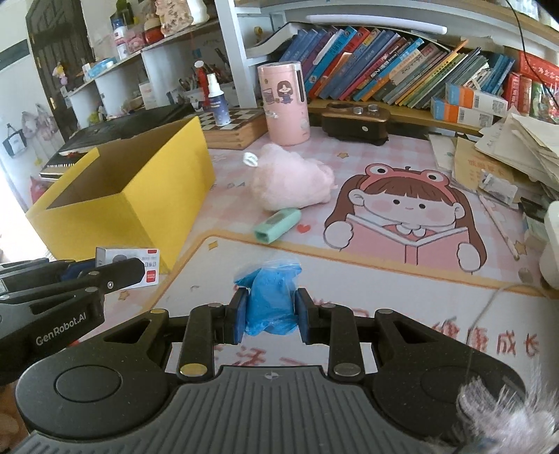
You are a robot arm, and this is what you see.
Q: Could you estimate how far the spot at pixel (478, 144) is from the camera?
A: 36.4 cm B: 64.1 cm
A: A: 36.4 cm
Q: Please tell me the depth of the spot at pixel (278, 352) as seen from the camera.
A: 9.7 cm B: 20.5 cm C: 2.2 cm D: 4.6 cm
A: B: 20.5 cm
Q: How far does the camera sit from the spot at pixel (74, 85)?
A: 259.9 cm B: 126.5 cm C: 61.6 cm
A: B: 126.5 cm
